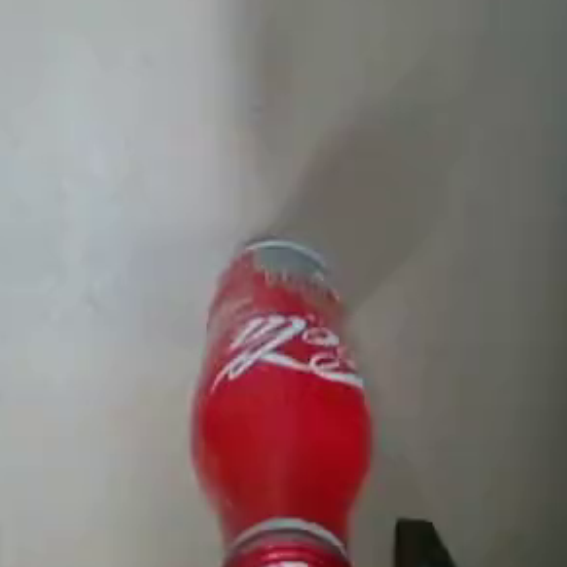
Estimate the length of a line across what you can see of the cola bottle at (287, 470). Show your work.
Real span ≈ 4.5 cm
Edge pixels: (197, 470), (367, 470)
Span in the image = 367 - 197 = 170 px
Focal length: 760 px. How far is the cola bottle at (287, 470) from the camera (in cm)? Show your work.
Depth = focal length × real span / span in the image = 760 × 4.5 / 170 = 20.1 cm
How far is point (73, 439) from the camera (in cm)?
34.5
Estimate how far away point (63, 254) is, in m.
0.315
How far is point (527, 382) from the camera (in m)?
0.324
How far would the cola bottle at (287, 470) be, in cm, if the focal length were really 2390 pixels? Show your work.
Depth = focal length × real span / span in the image = 2390 × 4.5 / 170 = 63.3 cm
